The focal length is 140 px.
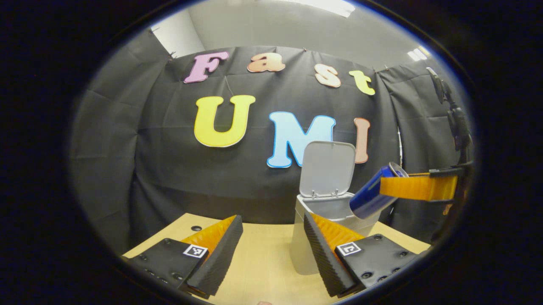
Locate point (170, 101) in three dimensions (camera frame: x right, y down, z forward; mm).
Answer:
(-670, -423, 641)

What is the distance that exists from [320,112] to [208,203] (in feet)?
2.940

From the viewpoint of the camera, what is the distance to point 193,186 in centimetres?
67.4

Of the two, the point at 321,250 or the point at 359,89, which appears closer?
the point at 321,250

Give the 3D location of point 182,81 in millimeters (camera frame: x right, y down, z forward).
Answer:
(-613, -597, 646)

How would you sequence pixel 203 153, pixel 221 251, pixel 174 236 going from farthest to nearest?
pixel 203 153, pixel 174 236, pixel 221 251

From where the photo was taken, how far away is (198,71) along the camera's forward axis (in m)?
0.663

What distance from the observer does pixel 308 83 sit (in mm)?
705

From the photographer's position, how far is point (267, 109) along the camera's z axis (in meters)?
0.700

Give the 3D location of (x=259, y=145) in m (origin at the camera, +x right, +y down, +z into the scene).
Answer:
(-0.062, -0.072, 0.706)

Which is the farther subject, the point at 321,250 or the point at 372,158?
the point at 372,158

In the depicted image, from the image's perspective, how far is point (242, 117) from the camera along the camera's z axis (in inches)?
27.21

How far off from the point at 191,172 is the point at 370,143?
45.85 inches

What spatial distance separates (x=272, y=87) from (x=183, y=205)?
0.986 m

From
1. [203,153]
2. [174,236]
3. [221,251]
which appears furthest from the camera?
[203,153]

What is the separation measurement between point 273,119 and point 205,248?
2.245 ft

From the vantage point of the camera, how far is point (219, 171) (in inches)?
27.04

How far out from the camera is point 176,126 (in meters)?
0.654

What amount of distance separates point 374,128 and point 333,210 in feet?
2.489

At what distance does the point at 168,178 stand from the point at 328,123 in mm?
1045

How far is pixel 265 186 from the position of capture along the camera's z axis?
714 mm

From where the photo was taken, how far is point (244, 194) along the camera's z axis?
704mm

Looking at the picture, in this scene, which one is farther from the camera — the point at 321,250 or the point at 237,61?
the point at 237,61
